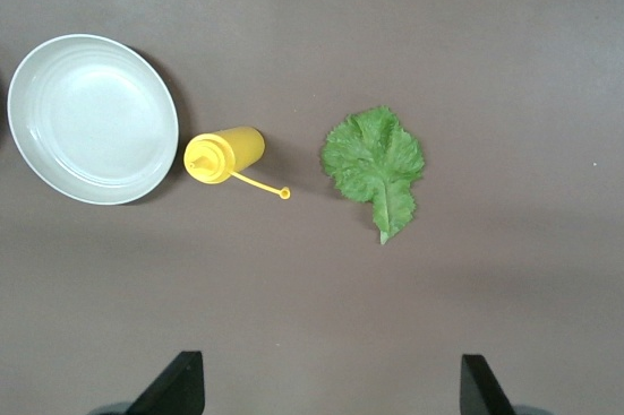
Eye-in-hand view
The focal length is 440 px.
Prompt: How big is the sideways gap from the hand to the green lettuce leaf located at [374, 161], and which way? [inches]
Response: right 1.0 in

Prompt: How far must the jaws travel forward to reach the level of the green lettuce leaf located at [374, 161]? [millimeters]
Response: 378 mm

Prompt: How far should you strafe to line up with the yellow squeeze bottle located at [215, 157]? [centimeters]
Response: left 12.3 cm

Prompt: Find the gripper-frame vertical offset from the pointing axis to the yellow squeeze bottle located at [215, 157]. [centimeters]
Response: up 7.5 cm

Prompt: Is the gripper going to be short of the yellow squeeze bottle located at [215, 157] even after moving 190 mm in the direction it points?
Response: yes

